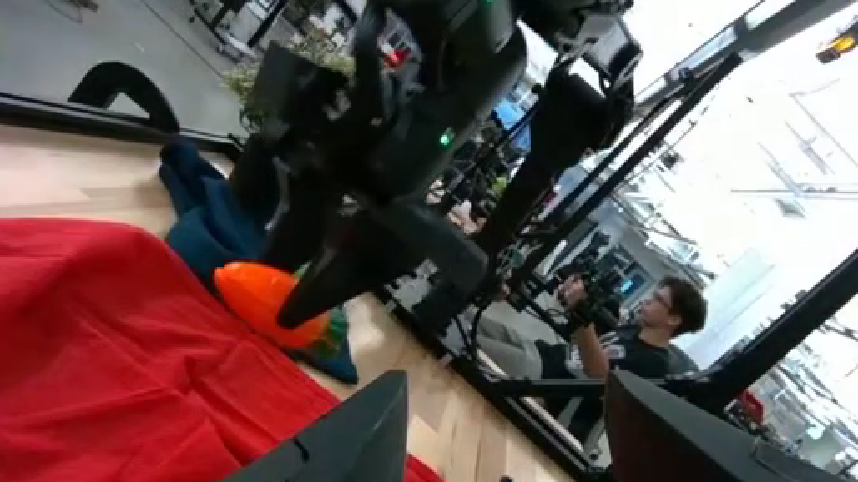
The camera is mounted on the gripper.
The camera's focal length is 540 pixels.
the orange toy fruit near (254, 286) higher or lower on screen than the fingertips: higher
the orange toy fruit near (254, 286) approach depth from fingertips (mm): 182
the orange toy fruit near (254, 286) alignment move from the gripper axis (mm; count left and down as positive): (126, 35)
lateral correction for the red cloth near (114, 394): left
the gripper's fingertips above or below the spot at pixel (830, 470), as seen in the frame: above
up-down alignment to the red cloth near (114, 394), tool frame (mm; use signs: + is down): 89
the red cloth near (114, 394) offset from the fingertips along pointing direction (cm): 16
